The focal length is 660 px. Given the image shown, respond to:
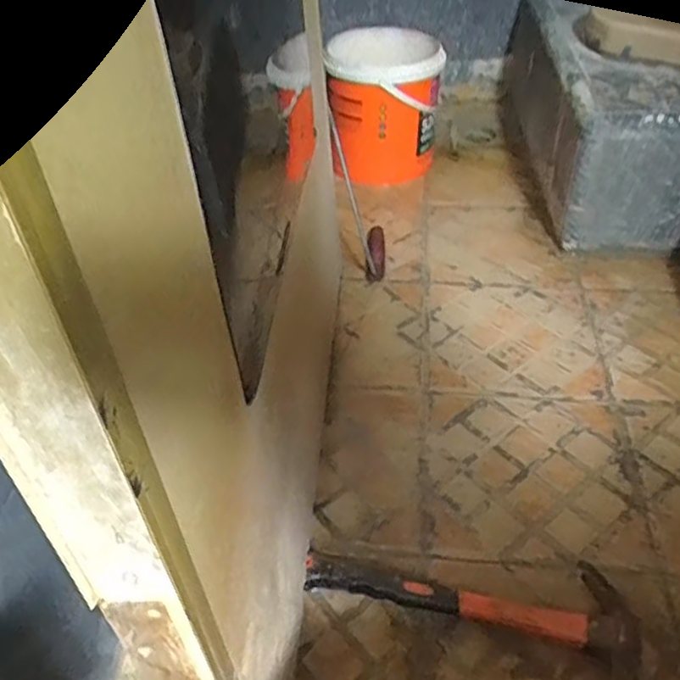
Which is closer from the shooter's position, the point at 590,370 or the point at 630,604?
the point at 630,604

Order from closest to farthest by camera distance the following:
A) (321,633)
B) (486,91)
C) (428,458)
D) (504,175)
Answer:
(321,633)
(428,458)
(504,175)
(486,91)

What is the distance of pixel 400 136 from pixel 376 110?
56mm

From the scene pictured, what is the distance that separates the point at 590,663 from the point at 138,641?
36.3cm

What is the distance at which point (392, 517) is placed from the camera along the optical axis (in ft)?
1.945

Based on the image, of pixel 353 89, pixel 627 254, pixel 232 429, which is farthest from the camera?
pixel 353 89

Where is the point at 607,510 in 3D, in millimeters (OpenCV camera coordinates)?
(242, 153, 593)

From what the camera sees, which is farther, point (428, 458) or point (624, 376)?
point (624, 376)

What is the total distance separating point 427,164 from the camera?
1.042 meters

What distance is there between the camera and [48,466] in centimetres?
20.0

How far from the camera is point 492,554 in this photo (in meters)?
0.566

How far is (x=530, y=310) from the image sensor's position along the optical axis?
800 millimetres

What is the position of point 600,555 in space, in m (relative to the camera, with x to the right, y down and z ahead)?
(0.221, 0.183, 0.556)

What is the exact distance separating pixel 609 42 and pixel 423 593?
0.819m

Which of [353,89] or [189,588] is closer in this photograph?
[189,588]

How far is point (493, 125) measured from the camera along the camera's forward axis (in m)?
1.187

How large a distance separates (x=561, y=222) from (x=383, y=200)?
0.915 ft

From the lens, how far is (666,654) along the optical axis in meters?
0.499

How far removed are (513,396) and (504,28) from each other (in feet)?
2.653

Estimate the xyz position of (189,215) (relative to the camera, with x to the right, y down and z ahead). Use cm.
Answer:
(-5.9, -4.8, 25.6)

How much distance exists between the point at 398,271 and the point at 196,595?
0.662 metres

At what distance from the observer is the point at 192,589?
248 mm

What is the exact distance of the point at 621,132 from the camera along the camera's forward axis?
29.92 inches
